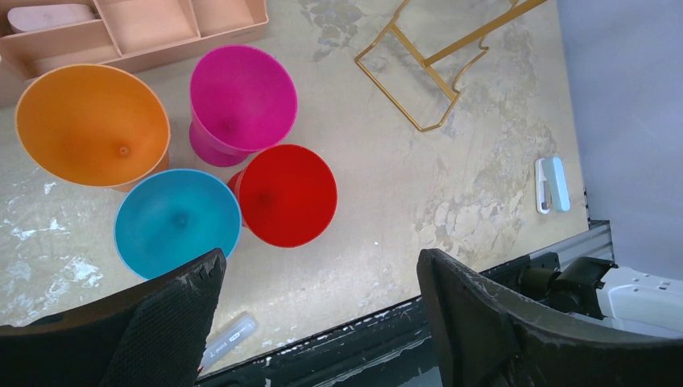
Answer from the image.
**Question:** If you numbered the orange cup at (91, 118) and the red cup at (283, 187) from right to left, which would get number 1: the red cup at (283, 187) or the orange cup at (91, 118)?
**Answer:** The red cup

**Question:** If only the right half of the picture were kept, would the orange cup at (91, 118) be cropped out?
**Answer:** Yes

